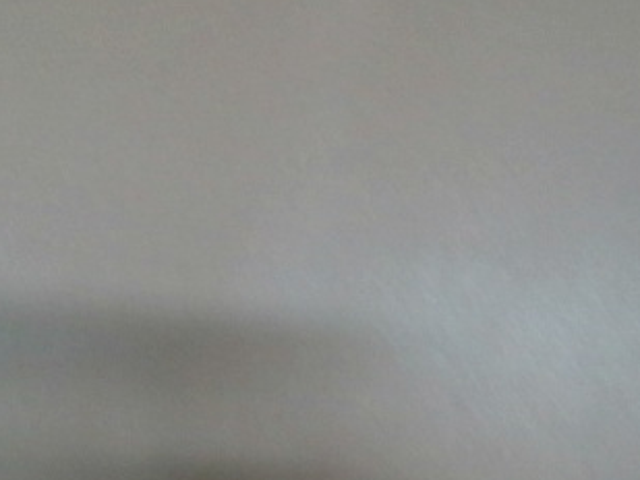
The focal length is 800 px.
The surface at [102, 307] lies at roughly 33.8cm from the camera.
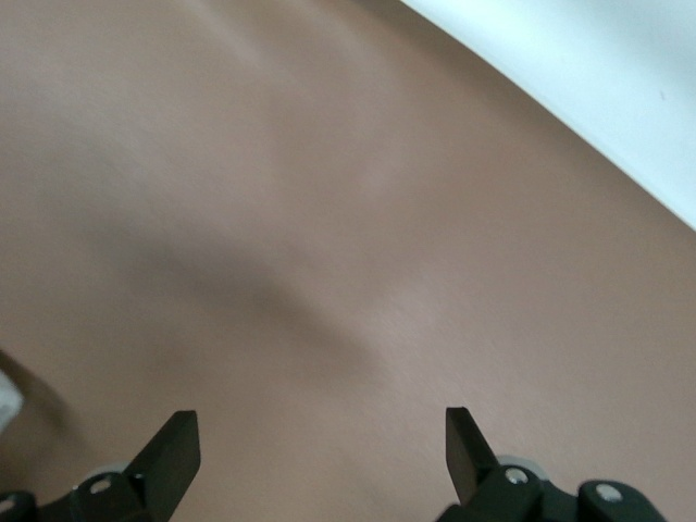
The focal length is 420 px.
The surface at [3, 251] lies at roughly 28.7cm from the camera.
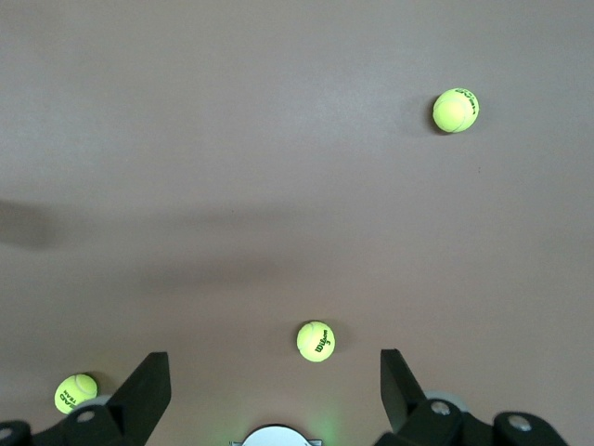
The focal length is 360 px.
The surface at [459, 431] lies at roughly 9.6cm from the camera.
